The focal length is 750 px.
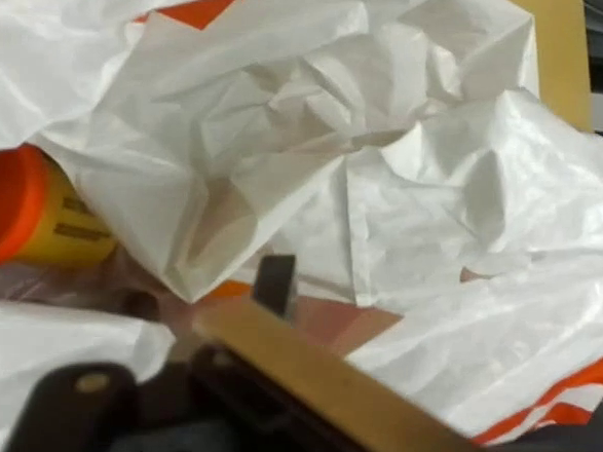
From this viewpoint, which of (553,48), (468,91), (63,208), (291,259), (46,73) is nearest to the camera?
(291,259)

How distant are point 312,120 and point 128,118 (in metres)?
0.077

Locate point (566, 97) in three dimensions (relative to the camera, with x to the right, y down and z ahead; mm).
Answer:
(255, -124, 701)

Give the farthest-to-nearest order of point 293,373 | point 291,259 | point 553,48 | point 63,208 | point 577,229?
1. point 553,48
2. point 63,208
3. point 577,229
4. point 291,259
5. point 293,373

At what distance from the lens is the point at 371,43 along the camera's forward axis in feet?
0.966

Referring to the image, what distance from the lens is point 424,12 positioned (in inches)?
11.26

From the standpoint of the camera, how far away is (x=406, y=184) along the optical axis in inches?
9.17

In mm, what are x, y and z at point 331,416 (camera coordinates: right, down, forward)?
(4, 22, 91)

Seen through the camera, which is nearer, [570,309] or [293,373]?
[293,373]

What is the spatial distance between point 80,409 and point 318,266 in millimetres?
144

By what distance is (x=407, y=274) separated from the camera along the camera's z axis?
238mm

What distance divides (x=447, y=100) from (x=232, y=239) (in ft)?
0.448

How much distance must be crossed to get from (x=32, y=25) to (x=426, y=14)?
0.486ft

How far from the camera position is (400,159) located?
0.758 ft

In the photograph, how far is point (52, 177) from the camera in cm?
27.5

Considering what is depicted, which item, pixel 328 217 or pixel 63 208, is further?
pixel 63 208

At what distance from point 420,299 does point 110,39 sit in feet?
0.403

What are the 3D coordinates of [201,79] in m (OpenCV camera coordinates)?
(-0.034, -0.050, 0.256)

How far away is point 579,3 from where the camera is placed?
68.7cm

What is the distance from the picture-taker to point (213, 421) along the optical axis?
11.2 cm

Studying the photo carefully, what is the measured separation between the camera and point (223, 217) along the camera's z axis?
0.822ft

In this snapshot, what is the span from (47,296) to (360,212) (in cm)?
14.2
